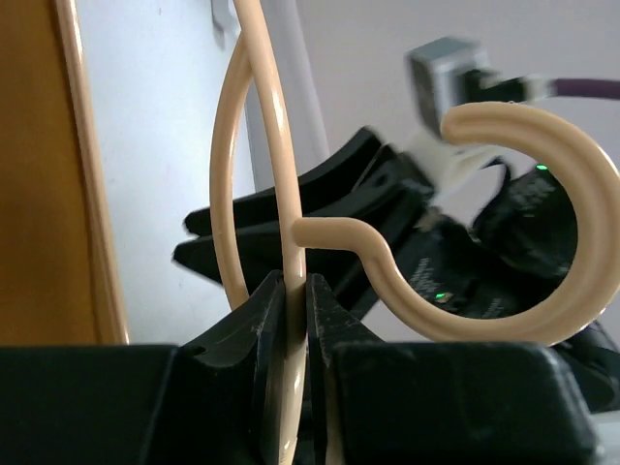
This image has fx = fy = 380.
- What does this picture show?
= It shows a close-up of a glossy, cream-coloured curved object by dark gripper fingers, with another black robotic gripper blurred in the background.
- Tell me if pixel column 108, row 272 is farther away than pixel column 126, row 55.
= Nope
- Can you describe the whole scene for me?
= Black gripper fingers at the bottom are around a shiny cream object with a straight rod and curling loops. Behind it is another black robotic gripper, out of focus, with a small green light and a purple cable near it. A brown surface with a pale edge is on the left, next to a light grey surface, and the background is pale.
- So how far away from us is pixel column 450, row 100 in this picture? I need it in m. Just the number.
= 0.169
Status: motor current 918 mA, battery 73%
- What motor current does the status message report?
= The motor current is reported as 918 mA.
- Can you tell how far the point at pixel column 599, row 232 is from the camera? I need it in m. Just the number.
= 0.107
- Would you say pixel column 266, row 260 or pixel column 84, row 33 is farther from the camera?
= pixel column 84, row 33
